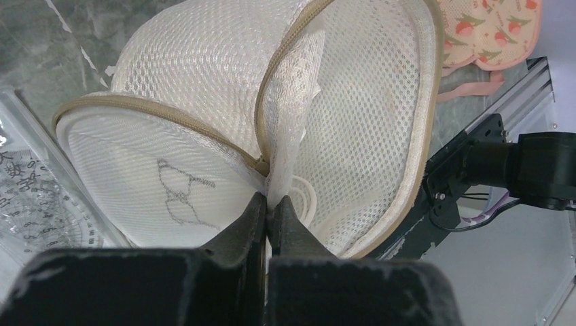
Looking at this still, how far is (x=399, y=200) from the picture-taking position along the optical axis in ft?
0.564

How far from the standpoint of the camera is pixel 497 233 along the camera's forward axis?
1.674ft

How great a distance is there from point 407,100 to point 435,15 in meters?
0.044

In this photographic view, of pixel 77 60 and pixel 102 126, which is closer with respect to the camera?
pixel 102 126

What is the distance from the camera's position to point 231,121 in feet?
0.483

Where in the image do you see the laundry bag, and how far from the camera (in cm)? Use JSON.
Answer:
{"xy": [204, 102], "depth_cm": 15.0}

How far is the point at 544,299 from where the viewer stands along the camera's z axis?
0.627 m

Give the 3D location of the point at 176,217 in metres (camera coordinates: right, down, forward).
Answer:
(-0.065, 0.031, 0.173)

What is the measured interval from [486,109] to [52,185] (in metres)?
0.560

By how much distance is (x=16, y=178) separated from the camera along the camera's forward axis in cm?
20.0

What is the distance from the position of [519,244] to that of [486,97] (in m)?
0.306

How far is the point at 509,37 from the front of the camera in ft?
1.372

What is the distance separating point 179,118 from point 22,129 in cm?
14.5

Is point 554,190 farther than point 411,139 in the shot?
Yes

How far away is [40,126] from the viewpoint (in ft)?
0.674

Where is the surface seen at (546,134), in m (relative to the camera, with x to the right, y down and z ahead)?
(0.300, -0.035, 0.335)

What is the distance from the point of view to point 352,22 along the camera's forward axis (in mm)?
156

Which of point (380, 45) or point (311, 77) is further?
point (380, 45)
